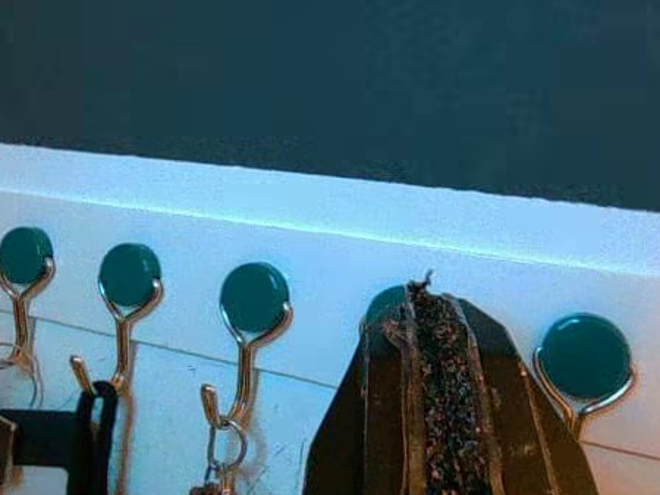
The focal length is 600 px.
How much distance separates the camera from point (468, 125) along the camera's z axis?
149mm

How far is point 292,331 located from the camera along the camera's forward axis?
16.0cm

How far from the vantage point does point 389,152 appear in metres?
0.157

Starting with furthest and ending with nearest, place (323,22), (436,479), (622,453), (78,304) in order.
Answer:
(78,304), (323,22), (622,453), (436,479)

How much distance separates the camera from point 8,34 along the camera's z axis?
20.9cm

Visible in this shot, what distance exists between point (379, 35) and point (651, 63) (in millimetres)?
69

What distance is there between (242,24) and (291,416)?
0.372 feet

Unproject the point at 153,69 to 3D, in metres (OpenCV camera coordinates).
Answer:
(-0.055, -0.055, 0.187)

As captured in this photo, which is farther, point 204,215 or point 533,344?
point 204,215

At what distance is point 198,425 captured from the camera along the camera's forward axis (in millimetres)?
171

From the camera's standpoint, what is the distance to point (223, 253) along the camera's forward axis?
0.170 meters

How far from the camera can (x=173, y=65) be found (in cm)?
18.4

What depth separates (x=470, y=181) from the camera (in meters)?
0.148

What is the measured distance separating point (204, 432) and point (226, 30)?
118mm

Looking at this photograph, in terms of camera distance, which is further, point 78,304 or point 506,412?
point 78,304

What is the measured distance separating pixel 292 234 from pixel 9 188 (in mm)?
106

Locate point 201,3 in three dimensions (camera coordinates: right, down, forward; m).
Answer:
(-0.039, -0.074, 0.181)

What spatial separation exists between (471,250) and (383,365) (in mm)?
68

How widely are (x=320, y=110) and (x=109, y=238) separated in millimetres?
77

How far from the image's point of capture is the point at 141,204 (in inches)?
7.23

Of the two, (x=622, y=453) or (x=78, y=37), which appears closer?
(x=622, y=453)

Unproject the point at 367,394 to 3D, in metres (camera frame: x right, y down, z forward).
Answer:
(0.005, 0.020, 0.081)

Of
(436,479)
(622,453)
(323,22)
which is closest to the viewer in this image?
(436,479)
